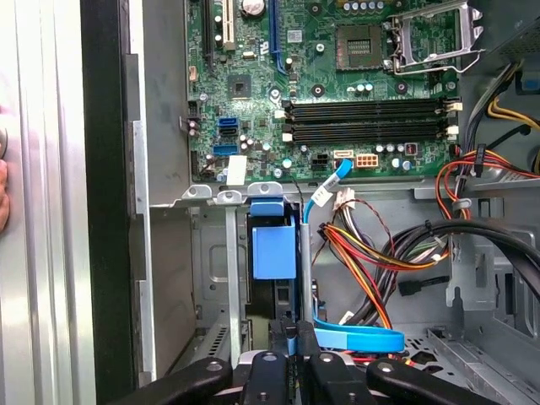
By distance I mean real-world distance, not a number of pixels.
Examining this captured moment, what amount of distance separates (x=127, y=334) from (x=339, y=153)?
22.0cm

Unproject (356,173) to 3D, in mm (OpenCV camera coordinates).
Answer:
(78, -30, 302)

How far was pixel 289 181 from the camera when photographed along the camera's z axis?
1.003 feet

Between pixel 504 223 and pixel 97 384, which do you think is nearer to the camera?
pixel 97 384

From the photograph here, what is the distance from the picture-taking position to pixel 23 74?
1.088 ft

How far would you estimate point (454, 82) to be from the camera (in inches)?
11.67

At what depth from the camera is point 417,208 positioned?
0.311m

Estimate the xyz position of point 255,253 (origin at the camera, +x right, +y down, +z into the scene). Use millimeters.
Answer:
(-7, 23, 165)

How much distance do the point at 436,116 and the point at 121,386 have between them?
306mm

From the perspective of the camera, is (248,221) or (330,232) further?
(330,232)

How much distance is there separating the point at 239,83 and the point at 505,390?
310mm

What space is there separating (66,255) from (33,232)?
4.1cm

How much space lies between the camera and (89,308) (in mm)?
335

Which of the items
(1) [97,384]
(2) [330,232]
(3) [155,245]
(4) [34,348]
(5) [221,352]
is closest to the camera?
(1) [97,384]

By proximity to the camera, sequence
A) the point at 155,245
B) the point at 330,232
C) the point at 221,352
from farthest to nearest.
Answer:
the point at 330,232, the point at 221,352, the point at 155,245

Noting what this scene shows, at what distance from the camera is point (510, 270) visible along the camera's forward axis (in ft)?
0.990

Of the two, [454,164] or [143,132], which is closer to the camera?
[143,132]

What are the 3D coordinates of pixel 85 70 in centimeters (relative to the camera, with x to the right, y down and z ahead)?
(-8.5, -6.3, 15.3)

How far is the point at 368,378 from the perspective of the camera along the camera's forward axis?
102mm

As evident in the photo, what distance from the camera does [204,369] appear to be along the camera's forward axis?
10.3 cm

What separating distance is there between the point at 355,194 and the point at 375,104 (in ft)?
0.271

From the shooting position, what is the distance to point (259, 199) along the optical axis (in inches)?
6.62

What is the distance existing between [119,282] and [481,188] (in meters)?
0.261
